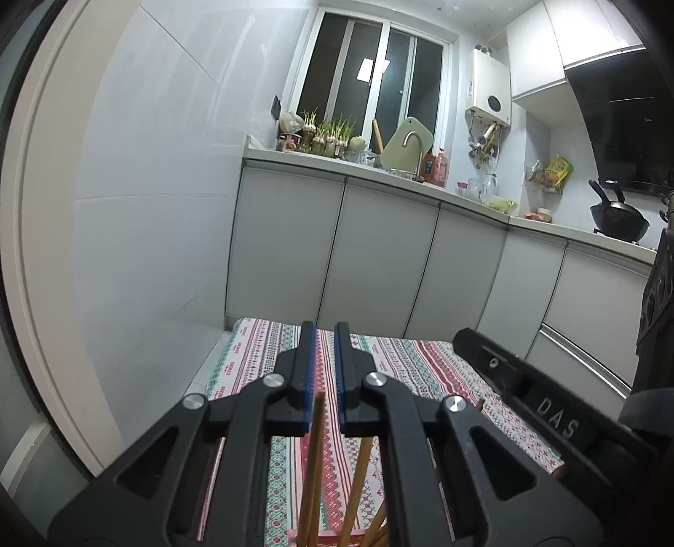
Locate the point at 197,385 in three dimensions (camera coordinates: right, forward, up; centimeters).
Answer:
(-39.5, 72.2, -37.9)

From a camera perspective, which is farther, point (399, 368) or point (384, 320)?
point (384, 320)

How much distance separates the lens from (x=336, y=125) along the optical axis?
4.638 ft

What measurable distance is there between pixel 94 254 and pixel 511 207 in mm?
1633

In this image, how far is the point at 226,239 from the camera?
2.997ft

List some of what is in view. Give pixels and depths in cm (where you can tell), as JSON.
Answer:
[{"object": "patterned tablecloth", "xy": [421, 366], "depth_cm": 55.1}, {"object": "wooden chopstick", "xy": [317, 425]}]

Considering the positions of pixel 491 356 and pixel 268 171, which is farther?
pixel 268 171

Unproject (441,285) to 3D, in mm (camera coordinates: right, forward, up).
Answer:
(519, 1059, -77)

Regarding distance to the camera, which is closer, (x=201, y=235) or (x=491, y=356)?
(x=491, y=356)

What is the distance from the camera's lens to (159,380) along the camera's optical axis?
50.6 cm

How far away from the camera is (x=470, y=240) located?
101.1 centimetres

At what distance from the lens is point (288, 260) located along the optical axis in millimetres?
1010

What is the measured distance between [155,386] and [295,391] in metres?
0.61

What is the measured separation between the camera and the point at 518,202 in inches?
48.42

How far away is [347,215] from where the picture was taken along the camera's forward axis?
3.194 feet

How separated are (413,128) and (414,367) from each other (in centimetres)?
118.5

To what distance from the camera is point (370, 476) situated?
259mm

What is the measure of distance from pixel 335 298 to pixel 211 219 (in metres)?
0.57
